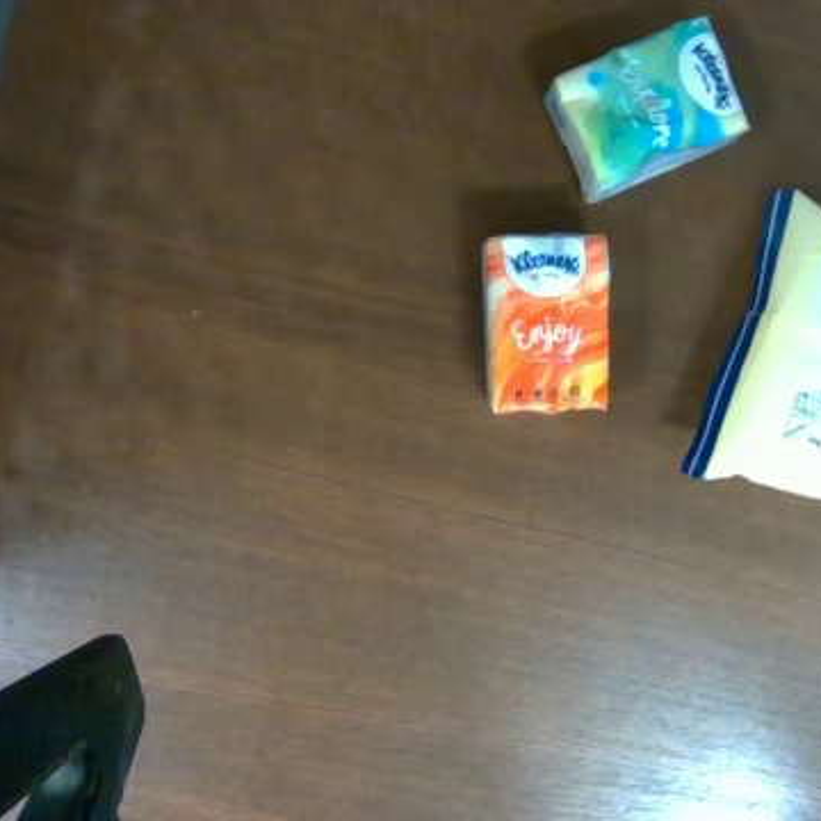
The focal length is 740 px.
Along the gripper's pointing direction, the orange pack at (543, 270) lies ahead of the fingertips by 23 centimetres.
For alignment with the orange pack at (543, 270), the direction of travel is right.
